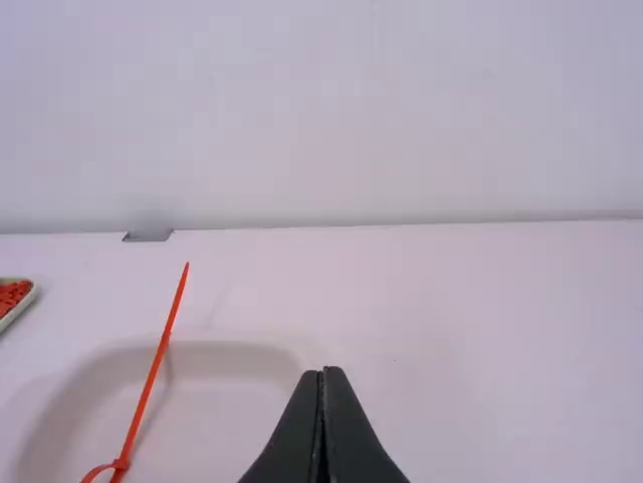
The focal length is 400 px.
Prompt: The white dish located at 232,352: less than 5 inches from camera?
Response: No

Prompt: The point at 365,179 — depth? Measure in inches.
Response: 22.5 inches

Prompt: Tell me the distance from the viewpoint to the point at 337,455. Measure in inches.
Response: 2.3 inches

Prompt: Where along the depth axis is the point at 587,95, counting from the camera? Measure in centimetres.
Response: 52.2 centimetres

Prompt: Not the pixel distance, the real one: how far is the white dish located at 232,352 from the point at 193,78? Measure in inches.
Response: 14.0 inches

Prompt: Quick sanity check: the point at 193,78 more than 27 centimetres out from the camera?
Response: Yes

